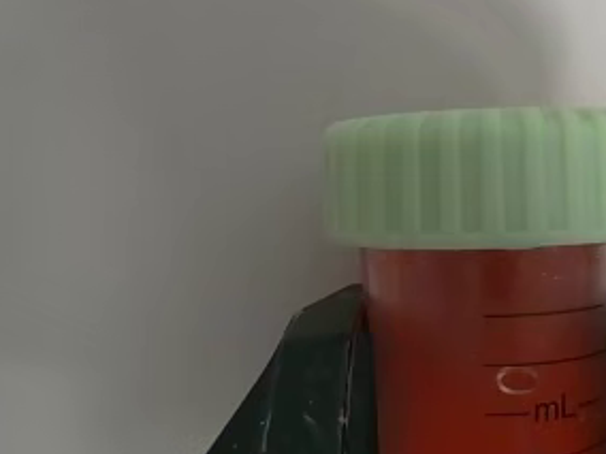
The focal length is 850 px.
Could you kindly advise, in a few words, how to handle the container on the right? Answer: Grip its sides gently, keeping it upright.
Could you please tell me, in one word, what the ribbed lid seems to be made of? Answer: Plastic
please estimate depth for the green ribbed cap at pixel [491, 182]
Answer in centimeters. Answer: 7.4
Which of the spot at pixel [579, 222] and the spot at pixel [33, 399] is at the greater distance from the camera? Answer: spot at pixel [33, 399]
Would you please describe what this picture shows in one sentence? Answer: A dark gripper finger is beside a container of red contents with volume markings and a pale green ribbed cap, against a plain grey background.
